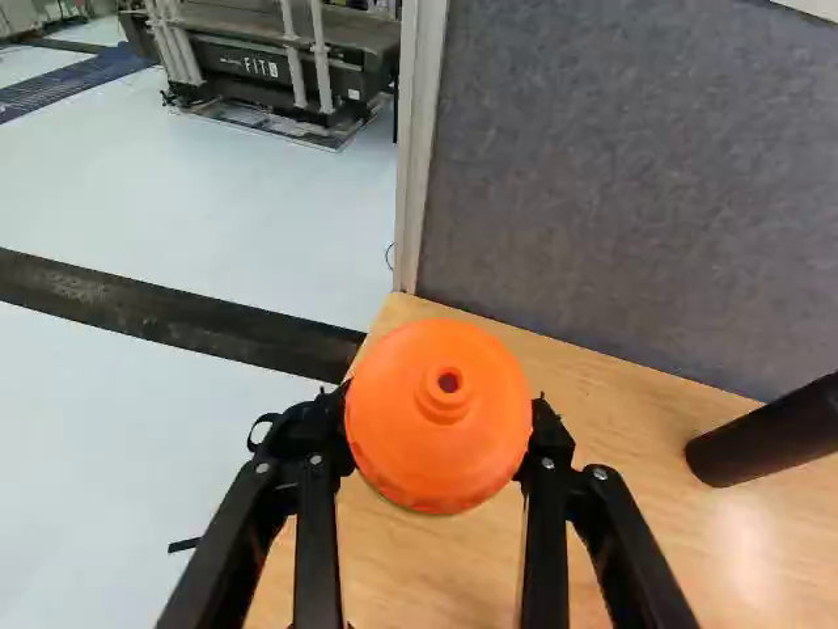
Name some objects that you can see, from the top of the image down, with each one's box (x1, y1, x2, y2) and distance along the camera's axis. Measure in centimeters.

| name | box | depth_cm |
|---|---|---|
| grey fabric partition | [418, 0, 838, 400] | 37.4 |
| black floor cable cover | [0, 248, 365, 384] | 128.8 |

